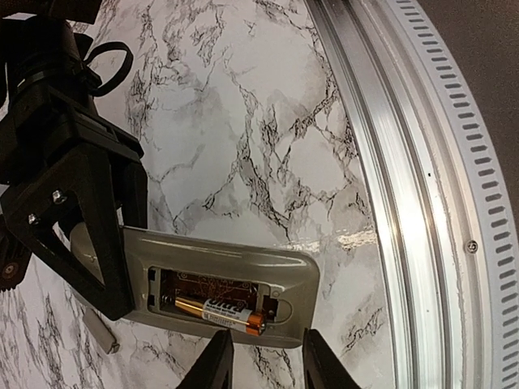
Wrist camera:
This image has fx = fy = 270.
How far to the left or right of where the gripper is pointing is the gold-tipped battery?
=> left: 0.021 meters
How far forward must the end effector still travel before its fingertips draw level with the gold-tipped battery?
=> 0.019 meters
